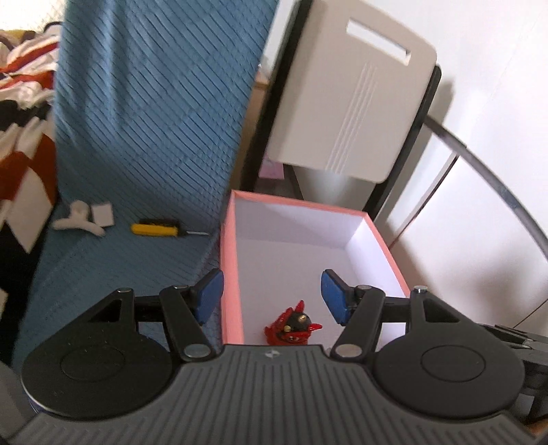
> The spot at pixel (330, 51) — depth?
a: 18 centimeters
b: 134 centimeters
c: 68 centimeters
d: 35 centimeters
d
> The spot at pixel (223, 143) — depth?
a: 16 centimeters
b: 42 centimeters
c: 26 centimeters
b
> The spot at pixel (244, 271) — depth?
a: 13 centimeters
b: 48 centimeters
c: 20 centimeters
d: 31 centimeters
b
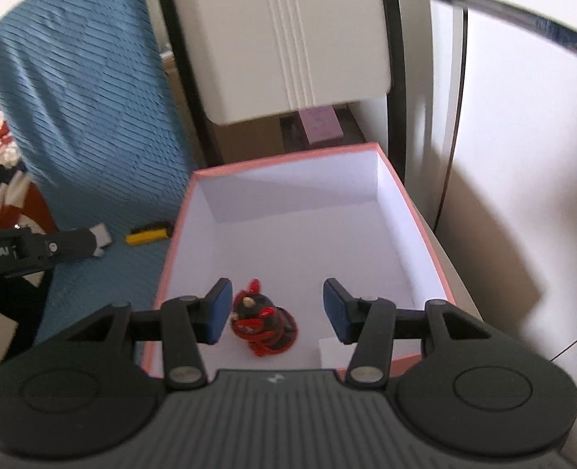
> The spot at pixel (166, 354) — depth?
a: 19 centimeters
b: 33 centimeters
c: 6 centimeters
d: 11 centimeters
c
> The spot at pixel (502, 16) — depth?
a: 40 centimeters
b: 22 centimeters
b
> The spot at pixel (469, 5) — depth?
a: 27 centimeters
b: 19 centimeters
a
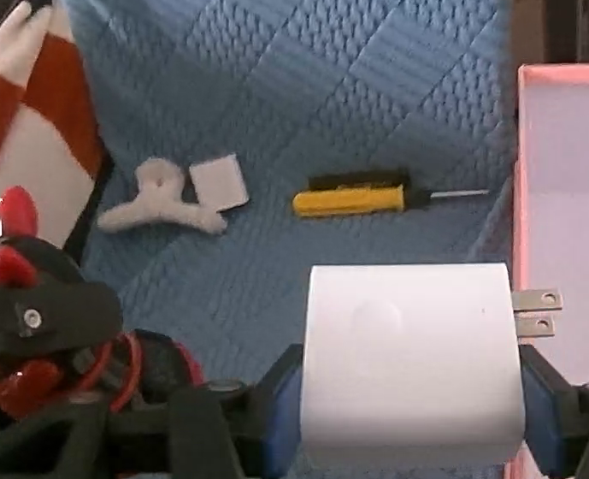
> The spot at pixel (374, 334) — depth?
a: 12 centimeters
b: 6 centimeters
a
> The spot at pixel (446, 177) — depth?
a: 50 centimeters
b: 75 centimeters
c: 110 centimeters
a
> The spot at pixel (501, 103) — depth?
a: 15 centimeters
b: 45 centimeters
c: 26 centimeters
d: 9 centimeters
b
